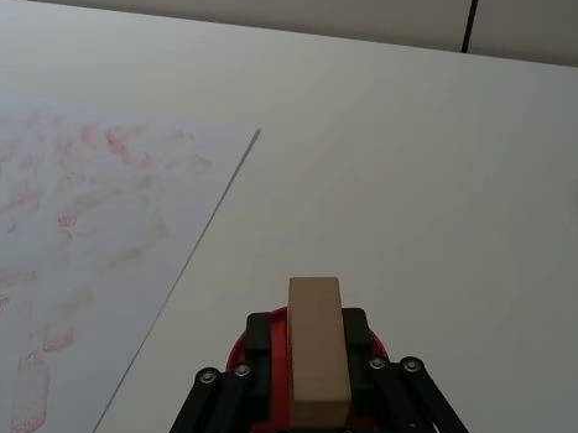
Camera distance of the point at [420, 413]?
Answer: 13.3 cm
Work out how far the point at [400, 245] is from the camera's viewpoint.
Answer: 25.5 cm
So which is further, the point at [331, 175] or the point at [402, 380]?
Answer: the point at [331, 175]
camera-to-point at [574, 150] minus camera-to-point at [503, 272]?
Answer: 6.3 cm
